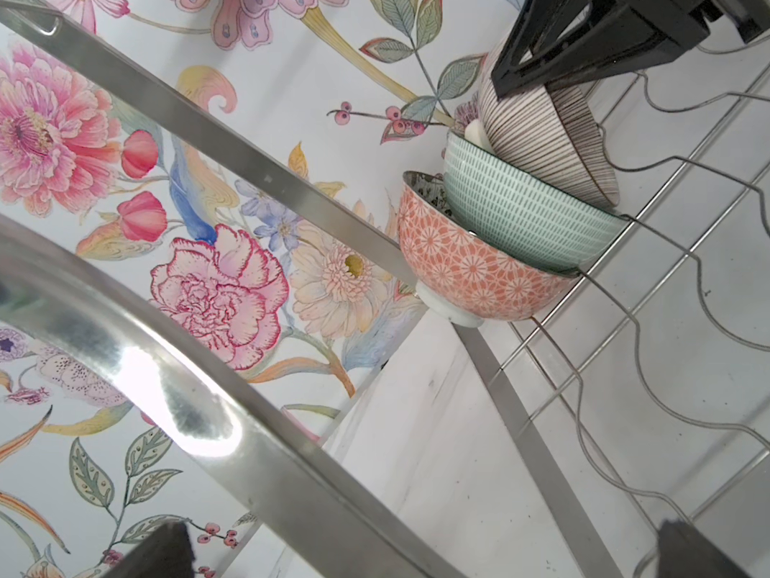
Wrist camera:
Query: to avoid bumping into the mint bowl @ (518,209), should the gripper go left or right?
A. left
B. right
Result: A
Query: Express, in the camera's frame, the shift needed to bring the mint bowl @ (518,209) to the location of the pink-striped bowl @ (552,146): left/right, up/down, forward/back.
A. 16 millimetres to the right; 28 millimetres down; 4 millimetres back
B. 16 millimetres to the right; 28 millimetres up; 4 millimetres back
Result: B
